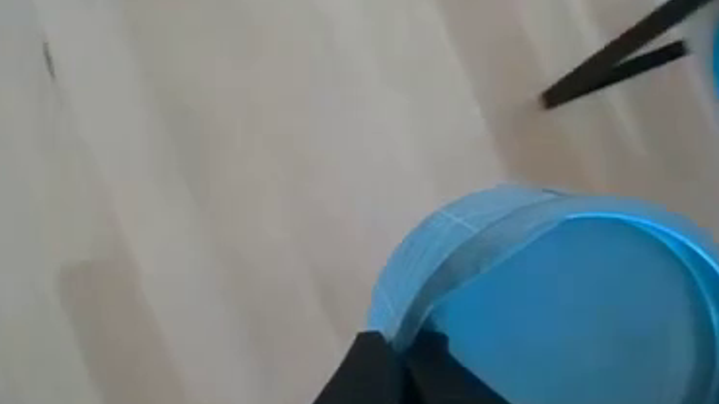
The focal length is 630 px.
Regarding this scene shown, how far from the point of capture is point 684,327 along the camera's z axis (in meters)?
0.126

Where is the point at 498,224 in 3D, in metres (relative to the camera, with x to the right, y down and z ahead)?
(0.024, 0.004, 0.112)

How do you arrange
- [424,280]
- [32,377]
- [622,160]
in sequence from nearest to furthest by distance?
[424,280] → [32,377] → [622,160]

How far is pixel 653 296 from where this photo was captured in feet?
0.408

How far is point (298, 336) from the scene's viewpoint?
0.380 metres

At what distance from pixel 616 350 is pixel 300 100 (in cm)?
30.3

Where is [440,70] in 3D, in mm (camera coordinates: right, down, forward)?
(51, -82, 411)

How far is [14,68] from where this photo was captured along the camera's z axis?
384mm

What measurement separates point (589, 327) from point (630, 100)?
337 millimetres

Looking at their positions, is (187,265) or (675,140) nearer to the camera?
(187,265)

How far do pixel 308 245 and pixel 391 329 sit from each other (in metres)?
0.289

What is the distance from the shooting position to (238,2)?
0.404 metres

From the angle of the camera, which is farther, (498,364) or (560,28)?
(560,28)

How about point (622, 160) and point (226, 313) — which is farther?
point (622, 160)

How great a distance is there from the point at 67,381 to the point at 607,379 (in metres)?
0.334

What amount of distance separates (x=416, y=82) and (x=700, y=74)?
0.189 m

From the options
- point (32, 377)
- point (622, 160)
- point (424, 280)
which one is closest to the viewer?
point (424, 280)

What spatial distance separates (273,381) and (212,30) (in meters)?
0.220

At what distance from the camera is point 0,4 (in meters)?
0.389

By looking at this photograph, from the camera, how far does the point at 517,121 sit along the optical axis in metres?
0.412

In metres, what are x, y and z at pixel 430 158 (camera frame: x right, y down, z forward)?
(0.044, -0.027, 0.403)

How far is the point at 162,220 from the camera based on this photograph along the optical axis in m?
0.381

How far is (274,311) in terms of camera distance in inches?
14.99
